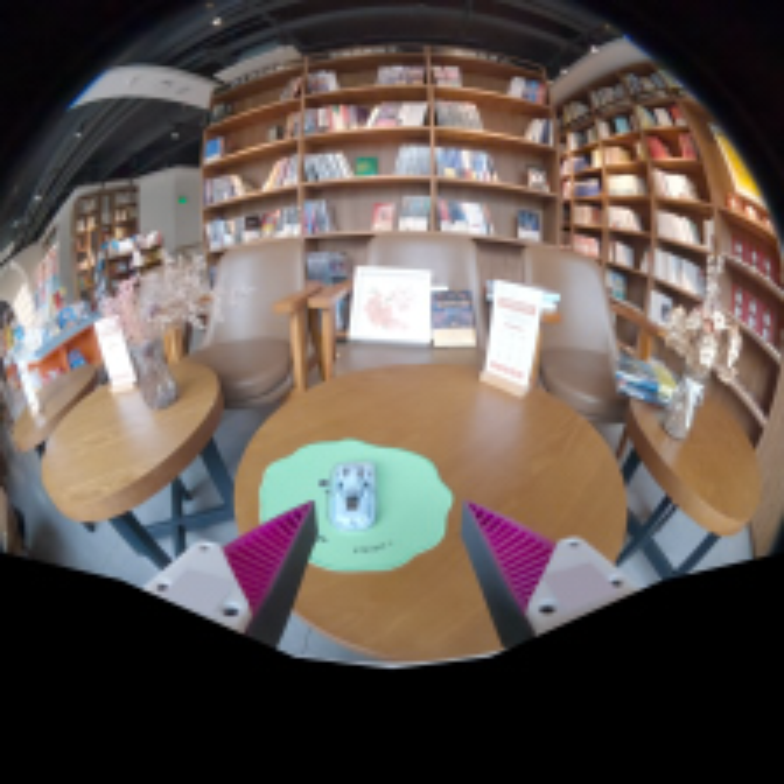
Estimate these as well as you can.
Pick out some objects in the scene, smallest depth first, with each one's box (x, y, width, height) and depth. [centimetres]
1. light blue toy car: [329, 462, 45, 70], 36.3 cm
2. green placemat: [259, 441, 193, 129], 37.5 cm
3. round wooden side table: [234, 364, 392, 298], 43.0 cm
4. glass vase: [130, 336, 48, 74], 51.6 cm
5. white sign stand: [480, 280, 62, 116], 55.0 cm
6. brown leather chair: [189, 238, 129, 172], 107.8 cm
7. brown leather chair: [525, 245, 101, 179], 108.7 cm
8. dark book: [430, 290, 46, 56], 110.2 cm
9. white framed picture: [350, 266, 80, 77], 111.9 cm
10. brown leather chair: [312, 231, 174, 147], 113.7 cm
11. dark book: [518, 210, 24, 32], 176.3 cm

